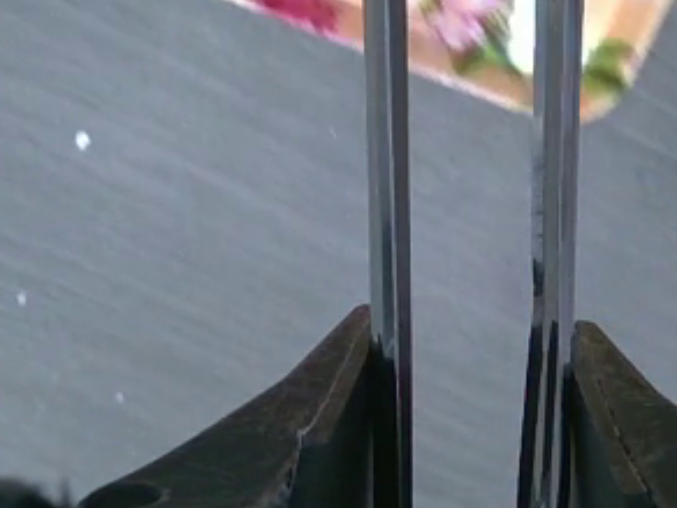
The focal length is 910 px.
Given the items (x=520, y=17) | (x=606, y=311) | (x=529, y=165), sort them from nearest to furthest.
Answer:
1. (x=520, y=17)
2. (x=529, y=165)
3. (x=606, y=311)

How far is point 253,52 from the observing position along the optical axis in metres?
0.302

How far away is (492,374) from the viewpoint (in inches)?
13.74

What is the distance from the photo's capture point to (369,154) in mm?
308

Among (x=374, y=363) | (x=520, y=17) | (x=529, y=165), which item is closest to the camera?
(x=374, y=363)

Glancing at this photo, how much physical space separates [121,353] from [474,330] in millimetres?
128

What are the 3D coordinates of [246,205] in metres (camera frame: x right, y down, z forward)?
(-0.030, -0.017, 0.322)

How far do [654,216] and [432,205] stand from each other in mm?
83

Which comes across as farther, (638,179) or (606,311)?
(606,311)

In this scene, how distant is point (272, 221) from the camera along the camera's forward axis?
12.79 inches

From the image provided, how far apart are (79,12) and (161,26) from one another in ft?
0.080

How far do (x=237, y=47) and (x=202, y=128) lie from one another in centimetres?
3.0

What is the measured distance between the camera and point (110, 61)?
0.304 metres

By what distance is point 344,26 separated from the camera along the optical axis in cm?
28.6

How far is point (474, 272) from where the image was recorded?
1.090ft

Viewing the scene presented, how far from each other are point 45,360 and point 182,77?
11.6 centimetres

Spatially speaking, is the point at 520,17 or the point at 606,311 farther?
the point at 606,311

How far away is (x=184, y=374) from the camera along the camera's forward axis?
13.70 inches

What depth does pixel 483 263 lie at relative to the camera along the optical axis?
33.1cm

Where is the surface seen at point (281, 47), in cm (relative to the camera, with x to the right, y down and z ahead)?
(-1.8, -6.7, 30.1)

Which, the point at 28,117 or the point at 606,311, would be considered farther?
the point at 606,311

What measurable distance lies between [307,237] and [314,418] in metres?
0.231

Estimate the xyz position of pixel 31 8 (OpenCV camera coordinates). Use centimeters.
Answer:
(-9.4, -7.7, 29.7)
